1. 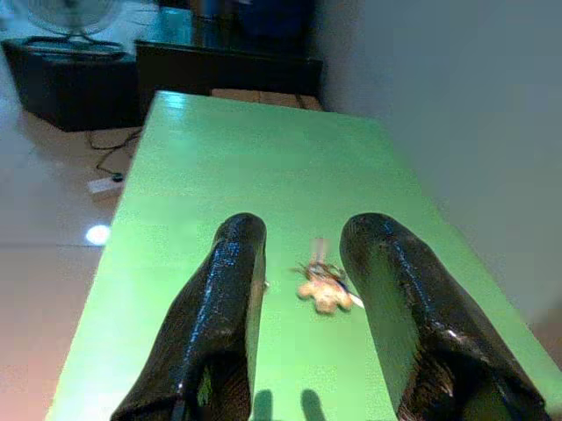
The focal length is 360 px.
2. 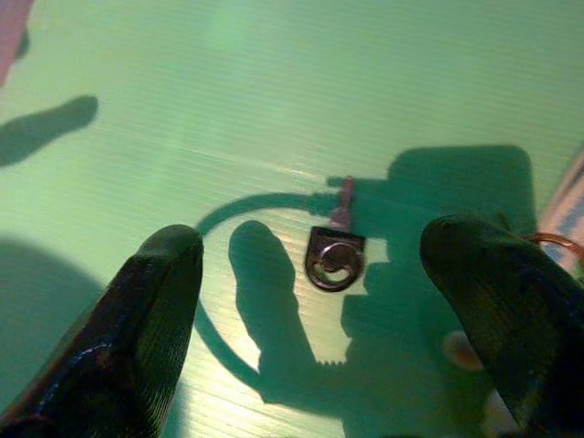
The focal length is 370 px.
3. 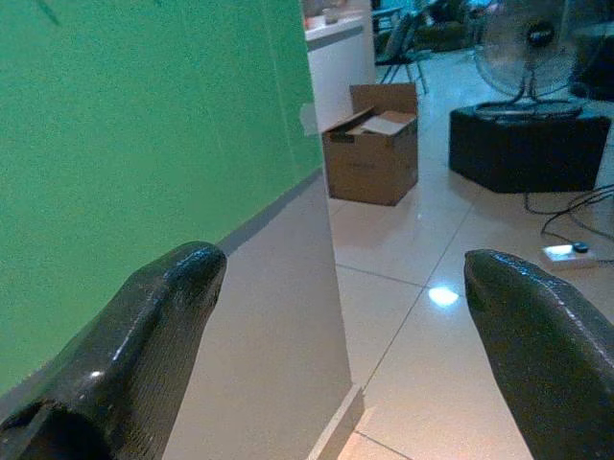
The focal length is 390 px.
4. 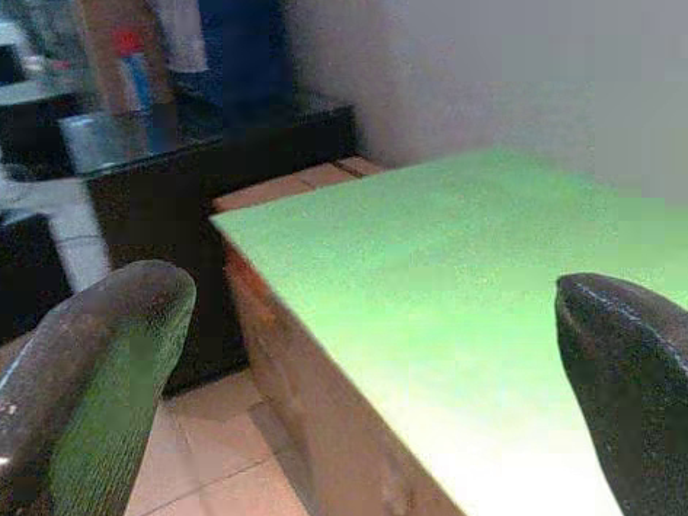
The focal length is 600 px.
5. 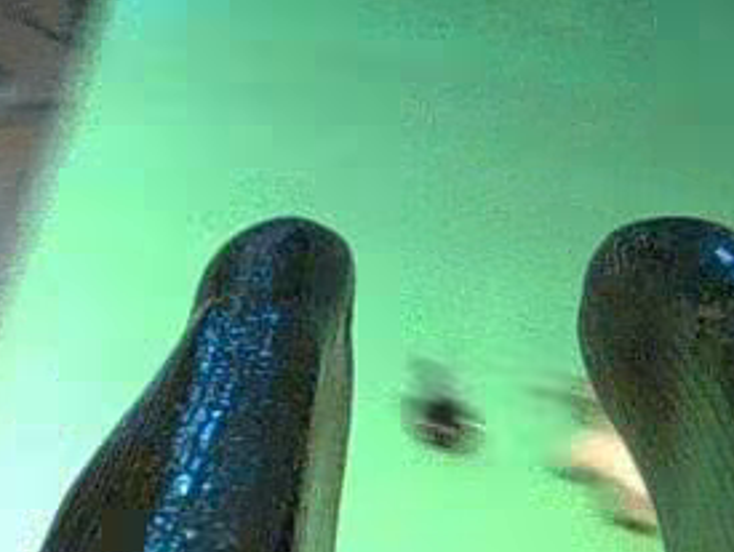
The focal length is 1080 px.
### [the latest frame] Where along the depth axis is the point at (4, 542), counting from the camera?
around 31.1 centimetres

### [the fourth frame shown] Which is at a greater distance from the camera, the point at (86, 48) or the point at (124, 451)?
the point at (86, 48)

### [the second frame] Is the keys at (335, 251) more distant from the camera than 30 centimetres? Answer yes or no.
no

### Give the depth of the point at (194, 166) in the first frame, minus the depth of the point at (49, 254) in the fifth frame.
10.7 centimetres

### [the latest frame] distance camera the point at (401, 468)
around 35.3 centimetres

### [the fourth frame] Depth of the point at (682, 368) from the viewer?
around 7.2 centimetres

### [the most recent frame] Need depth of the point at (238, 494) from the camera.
around 6.4 centimetres

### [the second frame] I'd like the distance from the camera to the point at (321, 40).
around 14.3 centimetres

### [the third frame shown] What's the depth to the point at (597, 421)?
around 6.1 centimetres

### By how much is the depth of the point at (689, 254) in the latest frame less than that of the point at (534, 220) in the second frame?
3.1 centimetres

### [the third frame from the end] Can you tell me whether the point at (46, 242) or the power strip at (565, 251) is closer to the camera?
the point at (46, 242)

